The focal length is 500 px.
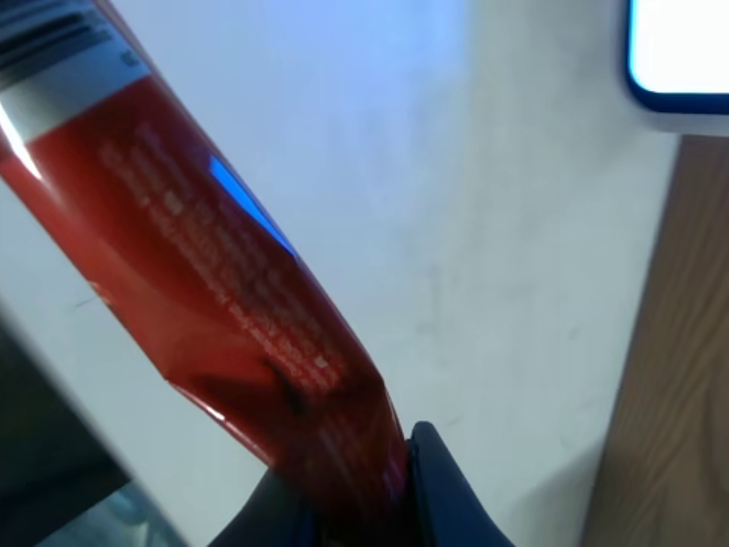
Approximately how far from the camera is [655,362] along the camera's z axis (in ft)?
1.083

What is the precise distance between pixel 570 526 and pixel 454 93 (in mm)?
500

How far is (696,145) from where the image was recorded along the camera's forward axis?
0.829 ft

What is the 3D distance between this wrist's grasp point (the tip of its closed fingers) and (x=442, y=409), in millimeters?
268

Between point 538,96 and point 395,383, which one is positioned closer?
point 538,96

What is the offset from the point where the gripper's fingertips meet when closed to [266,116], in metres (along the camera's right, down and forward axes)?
(-0.041, -0.099, 0.111)

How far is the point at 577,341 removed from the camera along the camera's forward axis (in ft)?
1.127

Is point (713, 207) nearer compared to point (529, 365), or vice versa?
point (713, 207)

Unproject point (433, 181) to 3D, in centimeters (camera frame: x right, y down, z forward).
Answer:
(3.4, -4.5, 24.3)

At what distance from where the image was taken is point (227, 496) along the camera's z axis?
0.353 meters

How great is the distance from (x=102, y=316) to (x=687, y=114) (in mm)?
259

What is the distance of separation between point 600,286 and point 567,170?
9.7 centimetres

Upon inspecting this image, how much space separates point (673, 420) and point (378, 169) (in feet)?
0.880

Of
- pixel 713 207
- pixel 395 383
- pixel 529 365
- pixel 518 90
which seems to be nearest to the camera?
pixel 518 90

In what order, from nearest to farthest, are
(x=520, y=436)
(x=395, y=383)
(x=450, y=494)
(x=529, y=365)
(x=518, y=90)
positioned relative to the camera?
(x=450, y=494)
(x=518, y=90)
(x=395, y=383)
(x=529, y=365)
(x=520, y=436)

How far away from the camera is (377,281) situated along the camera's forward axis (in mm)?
270

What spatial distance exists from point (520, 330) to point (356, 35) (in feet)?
0.691

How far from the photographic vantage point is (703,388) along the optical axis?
0.292 meters

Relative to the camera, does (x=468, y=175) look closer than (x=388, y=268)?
Yes

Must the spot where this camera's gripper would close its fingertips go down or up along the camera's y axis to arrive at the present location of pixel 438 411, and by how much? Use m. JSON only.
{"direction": "down", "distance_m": 0.064}

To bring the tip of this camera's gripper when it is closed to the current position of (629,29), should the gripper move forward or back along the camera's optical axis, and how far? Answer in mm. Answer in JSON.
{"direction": "forward", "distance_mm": 65}

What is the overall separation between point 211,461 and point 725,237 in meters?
0.330

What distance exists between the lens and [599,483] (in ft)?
1.498

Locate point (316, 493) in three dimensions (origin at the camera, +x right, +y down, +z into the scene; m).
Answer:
(-0.007, 0.030, 0.067)

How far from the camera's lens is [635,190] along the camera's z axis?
279 millimetres

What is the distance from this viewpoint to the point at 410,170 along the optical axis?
0.777 ft

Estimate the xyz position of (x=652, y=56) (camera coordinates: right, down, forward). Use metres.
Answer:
(0.093, -0.070, 0.157)
